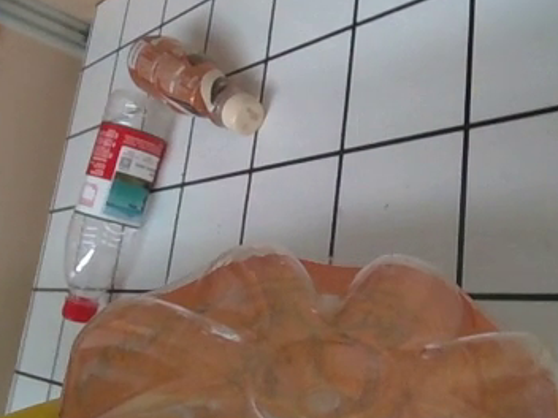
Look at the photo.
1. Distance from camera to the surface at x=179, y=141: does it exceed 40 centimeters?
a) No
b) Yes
b
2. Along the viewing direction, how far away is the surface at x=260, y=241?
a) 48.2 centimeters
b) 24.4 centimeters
a
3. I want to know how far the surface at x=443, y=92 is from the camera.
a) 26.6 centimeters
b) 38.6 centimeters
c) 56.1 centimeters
b
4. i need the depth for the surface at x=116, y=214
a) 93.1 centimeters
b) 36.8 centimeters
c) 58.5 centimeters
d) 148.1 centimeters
c
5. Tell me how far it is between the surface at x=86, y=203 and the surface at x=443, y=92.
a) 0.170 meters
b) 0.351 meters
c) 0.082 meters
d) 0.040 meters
b
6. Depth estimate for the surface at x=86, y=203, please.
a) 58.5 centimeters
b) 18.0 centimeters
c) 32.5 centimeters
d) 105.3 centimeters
a
